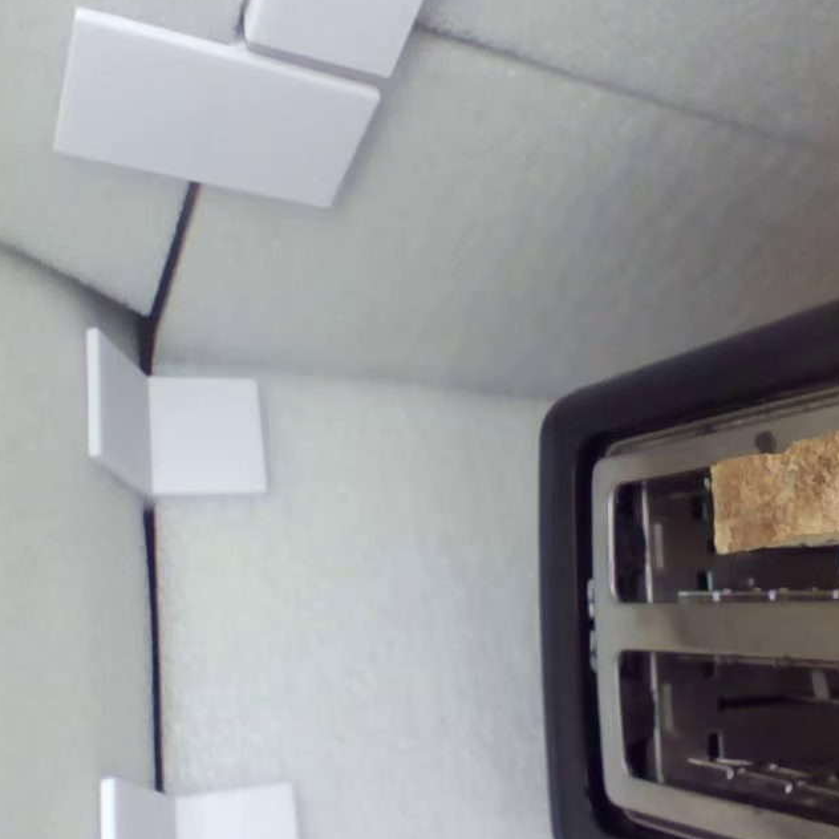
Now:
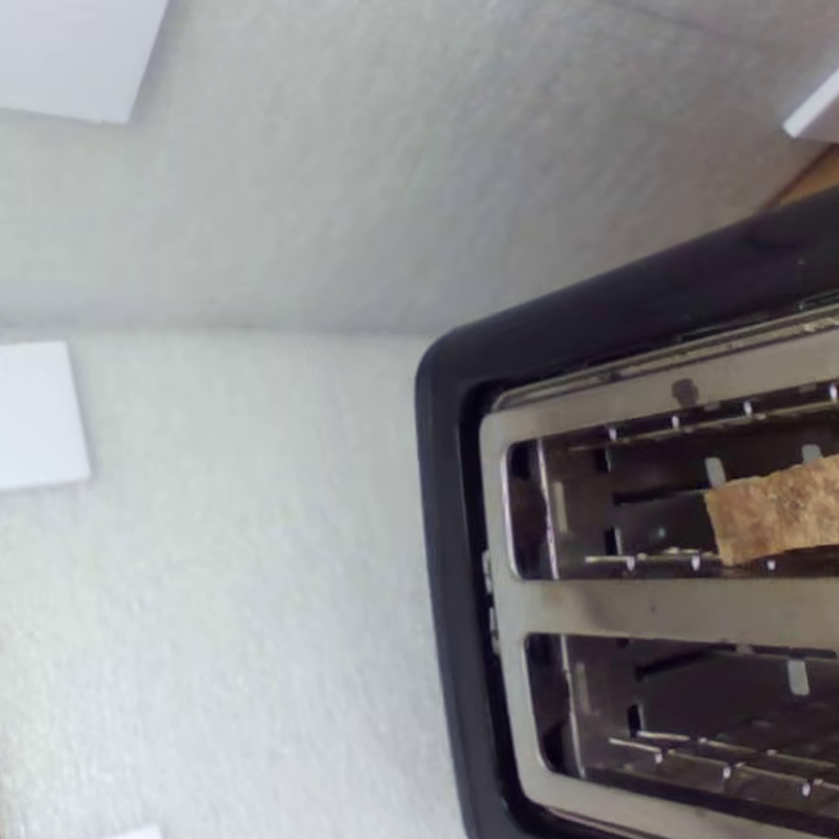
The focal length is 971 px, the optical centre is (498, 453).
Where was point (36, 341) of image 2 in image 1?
[234, 378]
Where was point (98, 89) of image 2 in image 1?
[310, 180]
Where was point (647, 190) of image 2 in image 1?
[761, 282]
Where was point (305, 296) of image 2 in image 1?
[455, 356]
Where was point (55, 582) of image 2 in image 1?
[230, 573]
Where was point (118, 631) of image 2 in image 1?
[275, 620]
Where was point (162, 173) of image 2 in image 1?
[352, 247]
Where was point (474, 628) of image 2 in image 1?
[576, 645]
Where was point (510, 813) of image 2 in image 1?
[594, 816]
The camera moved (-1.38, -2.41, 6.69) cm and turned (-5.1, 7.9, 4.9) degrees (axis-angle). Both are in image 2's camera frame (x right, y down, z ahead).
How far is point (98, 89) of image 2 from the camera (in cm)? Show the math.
Match in image 1: (310, 180)
Lens distortion: small
With the camera's turn undone = (310, 180) rotated by (5.1, -7.9, -4.9) degrees = (130, 95)
Disparity in x = 130 - 98 = 32 px
Pixels from centre = 130 - 498 = -368 px
Depth = (focal length * move right - pixels from centre * move ahead) / disparity = (971 * (-1.38) - (-368) * 6.69) / 32 = (-1339.98 - (-2461.92)) / 32 = 1121.94 / 32 = 35.1 cm
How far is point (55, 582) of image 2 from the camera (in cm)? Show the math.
Match in image 1: (230, 573)
Lens distortion: small
With the camera's turn undone = (230, 573) rotated by (5.1, -7.9, -4.9) degrees = (90, 519)
Disparity in y = 519 - 582 = -63 px
Pixels from centre = 519 - 453 = 66 px
Depth = (focal length * move down - pixels from centre * move ahead) / disparity = (971 * (-2.41) - 66 * 6.69) / (-63) = (-2340.11 - 441.54) / (-63) = -2781.65 / (-63) = 44.2 cm
